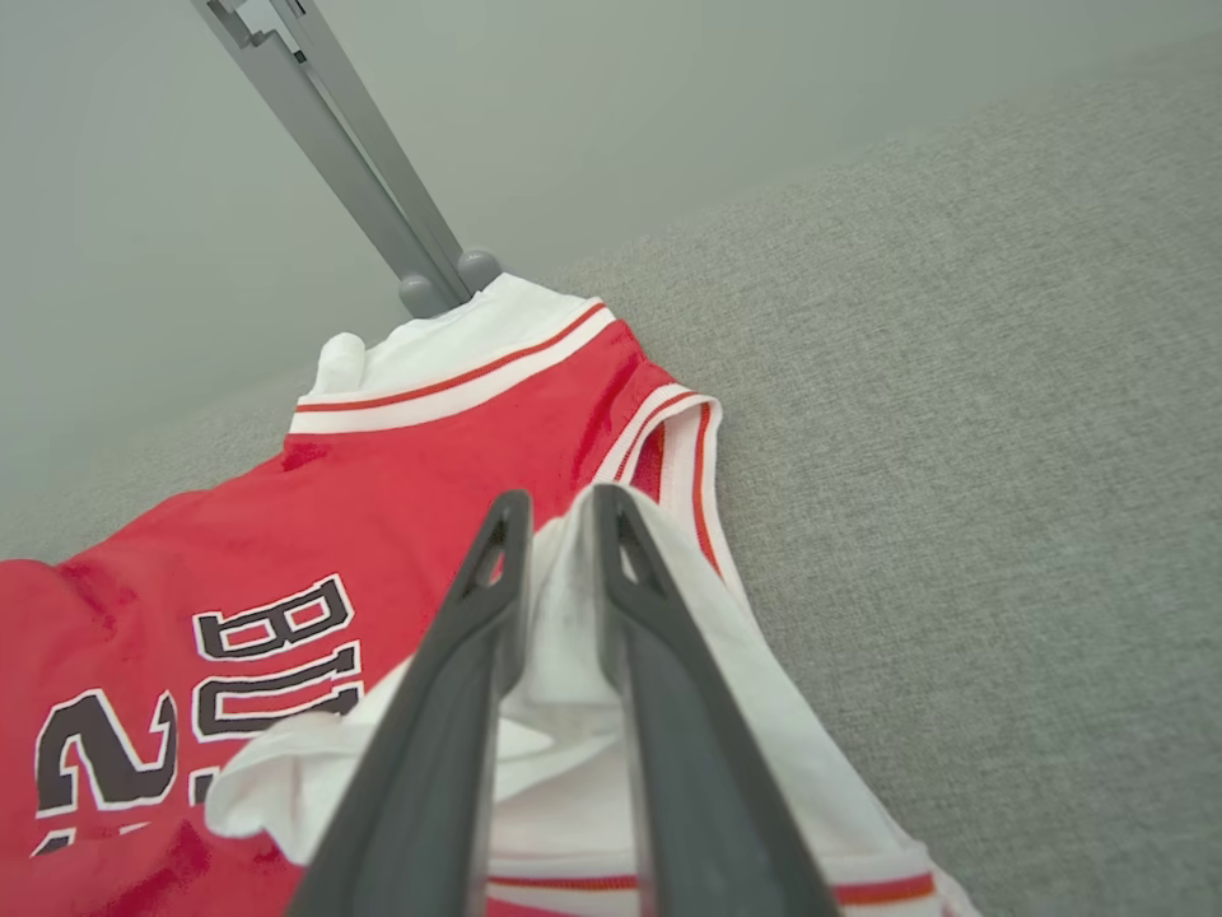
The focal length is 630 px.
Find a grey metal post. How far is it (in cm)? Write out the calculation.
Position in the image: (336, 126)
Edges: (310, 163), (380, 113)
Apparent span = √((380 - 310)² + (163 - 113)²) = 86 px
Actual span ≈ 7.6 cm
Distance from the camera = focal length · actual span / apparent span = 630 · 7.6 / 86 = 55.7 cm
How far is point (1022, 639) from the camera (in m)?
0.148
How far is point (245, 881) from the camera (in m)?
0.170
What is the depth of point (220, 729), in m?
0.215
